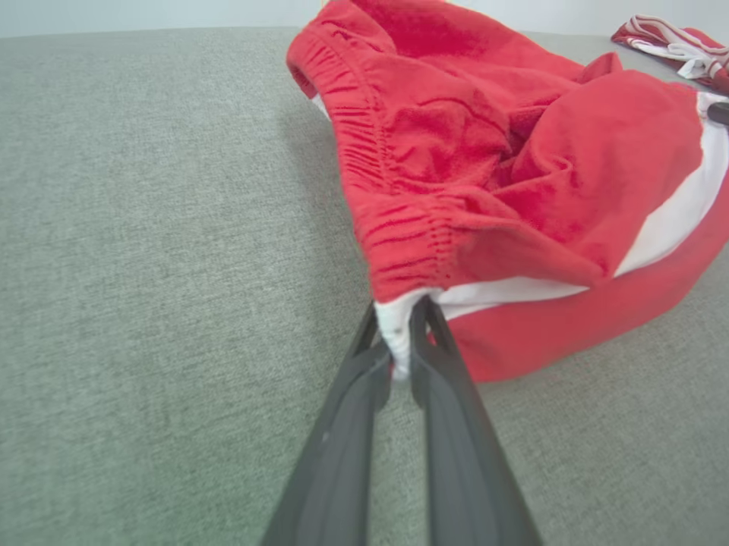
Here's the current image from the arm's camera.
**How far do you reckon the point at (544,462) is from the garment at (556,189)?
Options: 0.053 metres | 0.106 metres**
0.106 metres

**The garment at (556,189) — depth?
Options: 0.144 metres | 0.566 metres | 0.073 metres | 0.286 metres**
0.144 metres

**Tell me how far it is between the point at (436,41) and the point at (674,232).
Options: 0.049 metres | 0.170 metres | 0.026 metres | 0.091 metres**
0.170 metres

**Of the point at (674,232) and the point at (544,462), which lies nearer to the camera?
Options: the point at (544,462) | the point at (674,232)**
the point at (544,462)

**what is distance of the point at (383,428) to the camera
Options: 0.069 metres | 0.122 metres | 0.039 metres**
0.122 metres

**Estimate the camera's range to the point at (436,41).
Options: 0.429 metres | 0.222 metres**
0.222 metres

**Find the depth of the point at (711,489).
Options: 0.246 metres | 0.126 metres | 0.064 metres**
0.126 metres

